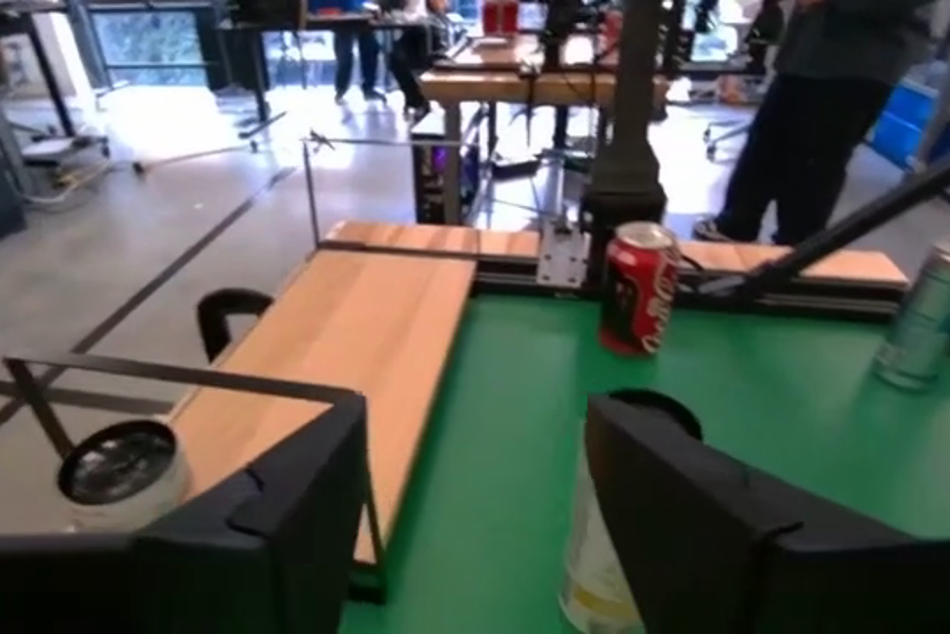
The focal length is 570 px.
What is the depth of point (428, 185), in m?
2.771
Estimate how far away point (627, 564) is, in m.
0.089
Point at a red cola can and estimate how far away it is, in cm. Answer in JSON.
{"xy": [643, 252], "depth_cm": 54.4}
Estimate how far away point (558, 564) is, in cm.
40.1
